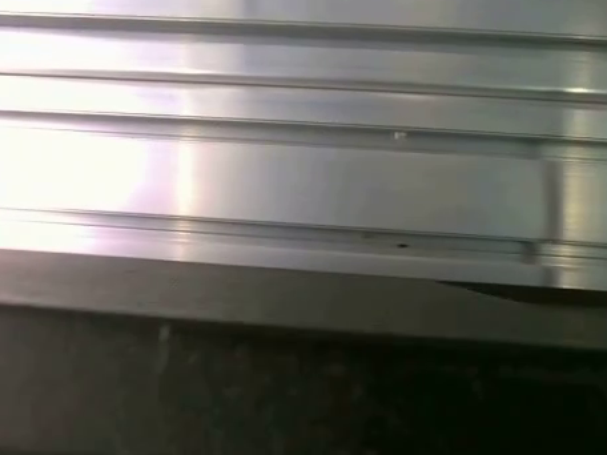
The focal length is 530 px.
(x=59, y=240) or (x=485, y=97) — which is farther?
(x=59, y=240)

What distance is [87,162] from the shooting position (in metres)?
0.231

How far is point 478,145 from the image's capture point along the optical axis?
20.6cm

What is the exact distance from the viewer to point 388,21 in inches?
8.14

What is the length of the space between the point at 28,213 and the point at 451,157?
0.180 meters

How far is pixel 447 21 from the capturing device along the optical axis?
20.3cm

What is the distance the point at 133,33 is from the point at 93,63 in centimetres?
2.1

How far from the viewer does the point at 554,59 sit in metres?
0.197

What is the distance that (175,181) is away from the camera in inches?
8.93

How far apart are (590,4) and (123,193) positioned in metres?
0.202

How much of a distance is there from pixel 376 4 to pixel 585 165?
0.105 meters

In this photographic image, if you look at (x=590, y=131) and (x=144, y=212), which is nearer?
(x=590, y=131)

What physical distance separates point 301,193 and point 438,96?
0.067m

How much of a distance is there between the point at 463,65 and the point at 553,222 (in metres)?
0.073

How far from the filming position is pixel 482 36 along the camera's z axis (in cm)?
20.2

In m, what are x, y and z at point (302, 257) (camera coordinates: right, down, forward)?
(0.000, 0.012, 0.219)

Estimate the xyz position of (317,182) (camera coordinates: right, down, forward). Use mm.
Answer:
(6, -18, 218)

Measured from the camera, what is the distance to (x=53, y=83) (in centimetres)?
23.0

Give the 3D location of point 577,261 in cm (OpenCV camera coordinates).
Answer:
(11.1, 1.4, 20.5)

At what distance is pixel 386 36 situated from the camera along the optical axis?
0.207 m
